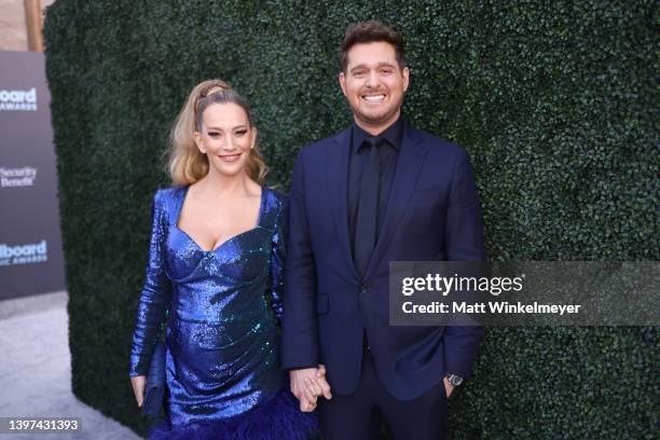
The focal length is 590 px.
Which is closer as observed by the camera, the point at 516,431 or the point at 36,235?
the point at 516,431

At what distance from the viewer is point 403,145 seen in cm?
221

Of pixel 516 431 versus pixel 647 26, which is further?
pixel 516 431

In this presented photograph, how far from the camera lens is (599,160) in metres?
2.28

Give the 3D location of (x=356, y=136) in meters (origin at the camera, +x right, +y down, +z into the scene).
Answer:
(0.10, -0.32, 2.26)

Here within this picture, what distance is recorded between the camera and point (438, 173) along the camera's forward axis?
2.13 metres

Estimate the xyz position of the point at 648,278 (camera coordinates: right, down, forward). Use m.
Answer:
(1.22, 0.22, 2.26)

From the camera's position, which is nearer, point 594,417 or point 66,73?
point 594,417

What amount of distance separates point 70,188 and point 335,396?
341cm

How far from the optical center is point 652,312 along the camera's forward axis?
2.27 metres

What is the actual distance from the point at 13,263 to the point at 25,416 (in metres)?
3.63

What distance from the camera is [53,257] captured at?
8.08 meters

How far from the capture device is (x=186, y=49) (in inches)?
142

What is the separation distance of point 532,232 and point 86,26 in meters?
3.56

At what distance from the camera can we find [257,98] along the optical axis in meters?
3.29

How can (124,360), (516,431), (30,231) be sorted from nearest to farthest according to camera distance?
(516,431) → (124,360) → (30,231)

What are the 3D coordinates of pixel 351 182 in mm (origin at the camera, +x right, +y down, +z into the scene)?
(79, -140, 2221)

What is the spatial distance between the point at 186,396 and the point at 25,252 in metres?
6.41

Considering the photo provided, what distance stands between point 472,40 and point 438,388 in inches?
56.6

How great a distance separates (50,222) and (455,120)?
692cm

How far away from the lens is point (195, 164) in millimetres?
2527

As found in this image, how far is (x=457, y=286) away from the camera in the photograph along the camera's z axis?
2.23 m

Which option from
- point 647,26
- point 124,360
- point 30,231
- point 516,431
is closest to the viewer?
point 647,26
